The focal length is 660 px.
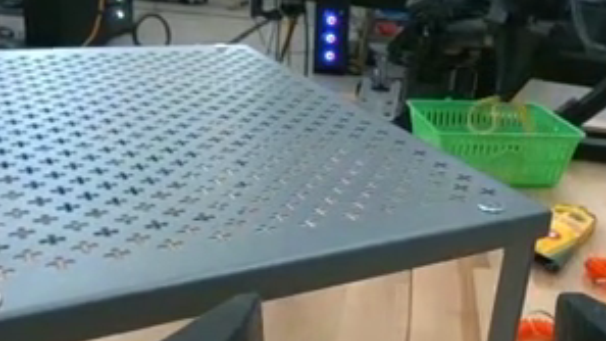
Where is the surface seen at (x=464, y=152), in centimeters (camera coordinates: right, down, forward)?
(15.0, -1.7, 60.3)

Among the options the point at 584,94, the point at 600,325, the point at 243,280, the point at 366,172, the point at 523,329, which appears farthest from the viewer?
the point at 584,94

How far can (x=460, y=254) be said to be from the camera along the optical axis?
0.22 m

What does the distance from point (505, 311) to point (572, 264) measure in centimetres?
26.6

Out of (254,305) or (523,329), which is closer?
(254,305)

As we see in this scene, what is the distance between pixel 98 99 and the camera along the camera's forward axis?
0.33 meters

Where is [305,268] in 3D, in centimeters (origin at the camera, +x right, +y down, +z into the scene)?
(0.1, 2.9, 19.4)

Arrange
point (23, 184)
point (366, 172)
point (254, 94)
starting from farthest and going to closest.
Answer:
point (254, 94)
point (366, 172)
point (23, 184)

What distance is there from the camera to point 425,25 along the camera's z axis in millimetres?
686

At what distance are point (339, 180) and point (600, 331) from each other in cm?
16.5

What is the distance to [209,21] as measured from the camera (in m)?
4.38

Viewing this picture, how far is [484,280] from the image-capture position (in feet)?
1.48

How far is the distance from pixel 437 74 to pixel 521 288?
1.605 feet

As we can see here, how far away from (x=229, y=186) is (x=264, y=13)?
1.07 meters

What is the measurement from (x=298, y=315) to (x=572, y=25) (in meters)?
0.37

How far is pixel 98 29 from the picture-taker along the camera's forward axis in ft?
12.35

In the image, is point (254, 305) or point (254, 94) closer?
point (254, 305)

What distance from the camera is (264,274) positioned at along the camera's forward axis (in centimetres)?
18.7

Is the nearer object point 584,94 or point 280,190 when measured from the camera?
point 280,190

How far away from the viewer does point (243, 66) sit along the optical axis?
1.342 feet

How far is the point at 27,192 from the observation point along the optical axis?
0.22 meters

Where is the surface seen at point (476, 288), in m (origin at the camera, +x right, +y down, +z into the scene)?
(0.118, 0.080, 0.438)

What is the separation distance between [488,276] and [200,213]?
294 mm
